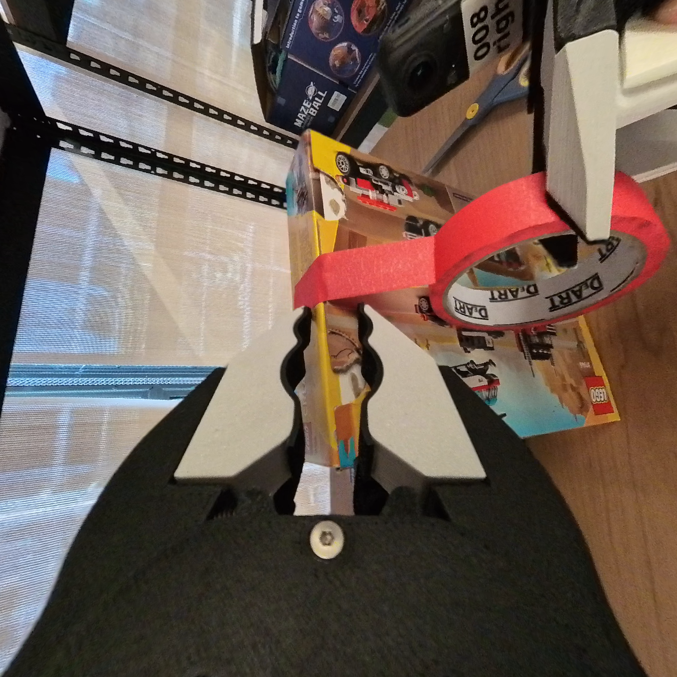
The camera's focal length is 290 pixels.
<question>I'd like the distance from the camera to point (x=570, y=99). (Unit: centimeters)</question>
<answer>9 cm.</answer>
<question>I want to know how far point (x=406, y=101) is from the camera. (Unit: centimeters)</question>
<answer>19 cm.</answer>
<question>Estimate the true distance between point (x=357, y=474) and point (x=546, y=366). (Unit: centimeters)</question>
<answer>17 cm.</answer>
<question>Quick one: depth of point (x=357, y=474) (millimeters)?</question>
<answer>128 mm.</answer>
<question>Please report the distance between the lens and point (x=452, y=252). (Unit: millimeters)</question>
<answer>129 mm.</answer>
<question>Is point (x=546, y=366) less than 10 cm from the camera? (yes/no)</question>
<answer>No.</answer>
